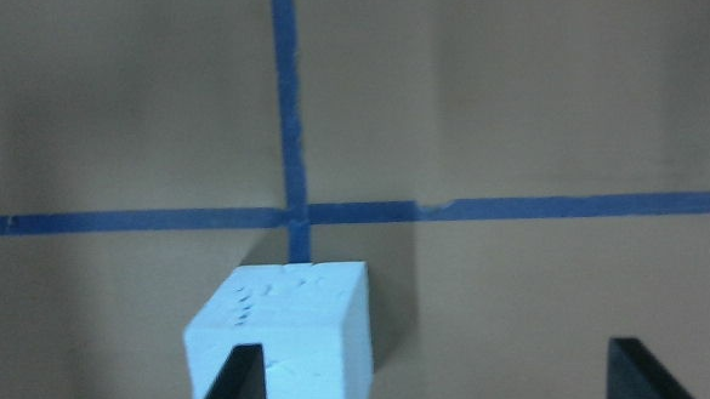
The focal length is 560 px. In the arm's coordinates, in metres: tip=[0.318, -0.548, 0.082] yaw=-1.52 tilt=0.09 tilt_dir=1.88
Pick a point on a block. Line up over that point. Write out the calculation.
Block: pixel (306, 312)
Where the gripper would land: (435, 248)
Offset right in the image ~ -0.049 m
Offset up in the image ~ -0.011 m
Image right, in the arm's axes = (cos(yaw), sin(yaw)) = (cos(-1.52), sin(-1.52)) = (0.051, -0.999)
Image up, in the arm's axes = (-sin(yaw), cos(yaw)) = (0.999, 0.051)
Move = offset right * image right + offset up * image up = -0.049 * (0.051, -0.999) + (-0.011) * (0.999, 0.051) = (-0.013, 0.048) m
Goal = tip + move = (0.318, -0.548) + (-0.013, 0.048) = (0.305, -0.500) m
Length of the move = sqrt((-0.013)**2 + 0.048**2) = 0.050 m
Lined up before moving (within 0.02 m)? 0.050 >= 0.02, so no
